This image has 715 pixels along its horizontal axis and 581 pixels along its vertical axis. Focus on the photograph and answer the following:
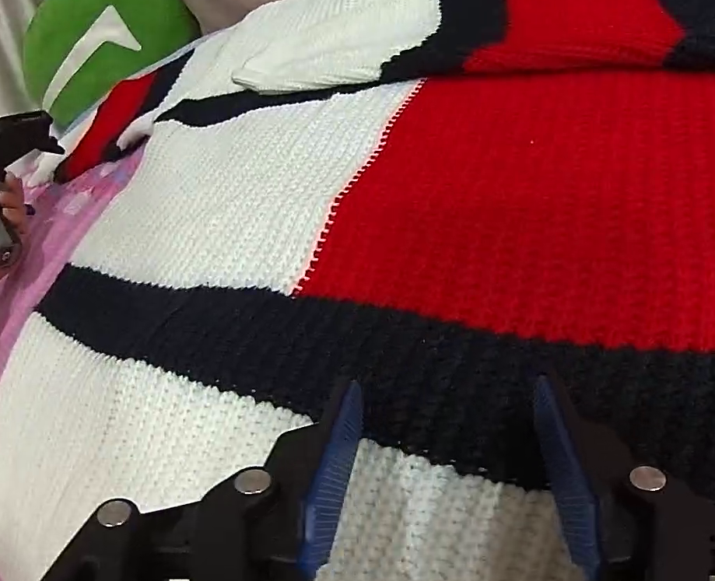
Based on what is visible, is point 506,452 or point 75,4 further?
point 75,4

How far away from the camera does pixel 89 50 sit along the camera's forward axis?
0.625 m

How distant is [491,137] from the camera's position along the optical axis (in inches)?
7.01

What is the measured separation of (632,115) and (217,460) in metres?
0.191

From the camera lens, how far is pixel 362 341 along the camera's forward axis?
0.452ft

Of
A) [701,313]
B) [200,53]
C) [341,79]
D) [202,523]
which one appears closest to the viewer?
[202,523]

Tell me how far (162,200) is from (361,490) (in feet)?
0.664

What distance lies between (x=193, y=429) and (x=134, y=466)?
0.029 meters

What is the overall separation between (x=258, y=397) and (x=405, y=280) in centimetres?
5.7

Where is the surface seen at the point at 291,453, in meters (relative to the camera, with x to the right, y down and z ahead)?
(-0.013, 0.031, 0.088)

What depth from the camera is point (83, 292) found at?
230mm

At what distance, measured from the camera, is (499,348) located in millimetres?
119

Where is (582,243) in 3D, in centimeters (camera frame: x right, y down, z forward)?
(6.5, -1.3, 12.8)

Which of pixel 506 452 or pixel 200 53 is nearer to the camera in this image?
pixel 506 452

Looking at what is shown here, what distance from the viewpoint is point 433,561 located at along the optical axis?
0.095 meters

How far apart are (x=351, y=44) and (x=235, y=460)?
0.860 feet

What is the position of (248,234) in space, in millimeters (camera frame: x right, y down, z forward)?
(-45, -22, 194)

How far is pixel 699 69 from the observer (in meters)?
0.162

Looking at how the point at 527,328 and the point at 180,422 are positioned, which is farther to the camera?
the point at 180,422

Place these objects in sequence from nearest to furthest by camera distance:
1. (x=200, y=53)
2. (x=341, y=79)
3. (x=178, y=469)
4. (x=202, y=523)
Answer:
1. (x=202, y=523)
2. (x=178, y=469)
3. (x=341, y=79)
4. (x=200, y=53)

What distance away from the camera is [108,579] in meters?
0.054

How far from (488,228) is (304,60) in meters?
0.218

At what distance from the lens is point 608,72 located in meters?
0.185
